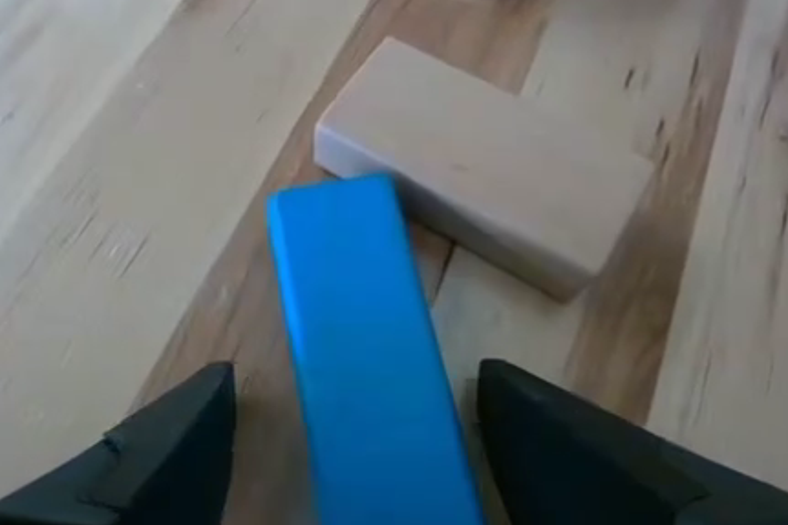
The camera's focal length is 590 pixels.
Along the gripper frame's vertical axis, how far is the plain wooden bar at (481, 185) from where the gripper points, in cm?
up: 3.5 cm
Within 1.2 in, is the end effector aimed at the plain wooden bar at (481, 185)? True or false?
false
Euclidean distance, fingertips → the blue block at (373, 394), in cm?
roughly 1.3 cm
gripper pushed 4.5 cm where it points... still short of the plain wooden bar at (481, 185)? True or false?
false
